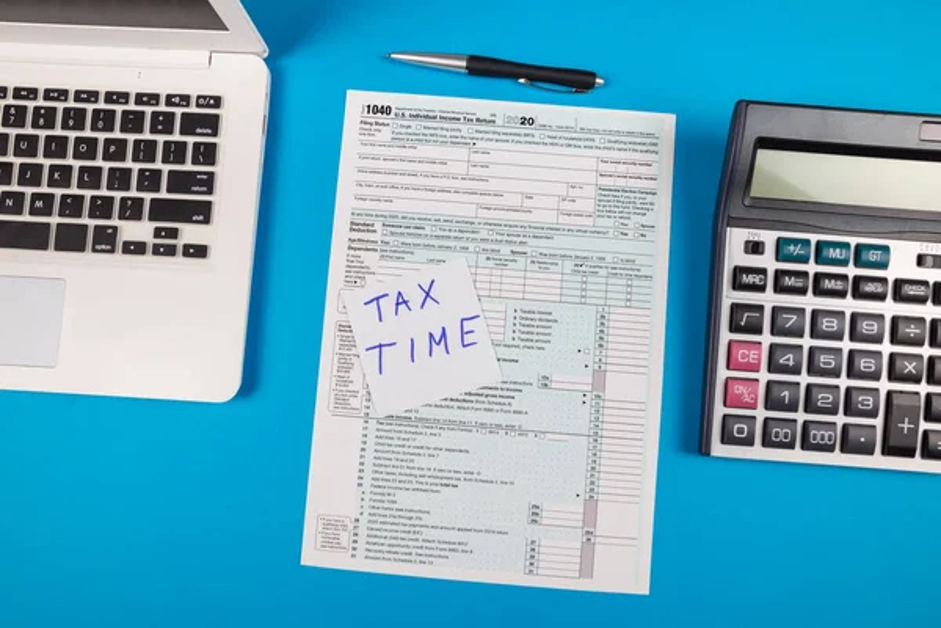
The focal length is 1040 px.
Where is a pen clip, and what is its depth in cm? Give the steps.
Position in the image: (546, 88)
Endpoints: (516, 80), (585, 93)
Size in the image = √((585 − 516)² + (93 − 80)²) = 70 px
Real size ≈ 4.4 cm
Distance = focal length × real size ÷ size in the image = 1040 × 4.4 ÷ 70 = 65.4 cm
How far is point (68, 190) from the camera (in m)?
0.631
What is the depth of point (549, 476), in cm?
63.6
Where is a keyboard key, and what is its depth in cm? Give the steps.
Position in the image: (902, 424)
Endpoints: (899, 456), (904, 393)
Size in the image = √((904 − 899)² + (456 − 393)²) = 63 px
Real size ≈ 3.7 cm
Distance = focal length × real size ÷ size in the image = 1040 × 3.7 ÷ 63 = 61.1 cm
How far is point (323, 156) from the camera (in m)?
0.657
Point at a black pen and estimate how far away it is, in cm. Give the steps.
Position in the image: (507, 71)
Endpoints: (391, 54), (603, 83)
Size in the image = √((603 − 391)² + (83 − 54)²) = 214 px
Real size ≈ 13.4 cm
Distance = focal length × real size ÷ size in the image = 1040 × 13.4 ÷ 214 = 65.1 cm
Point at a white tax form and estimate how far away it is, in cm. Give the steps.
Position in the image: (546, 336)
Endpoints: (485, 581), (518, 105)
Size in the image = √((518 − 485)² + (581 − 105)²) = 477 px
Real size ≈ 29.4 cm
Distance = focal length × real size ÷ size in the image = 1040 × 29.4 ÷ 477 = 64.1 cm
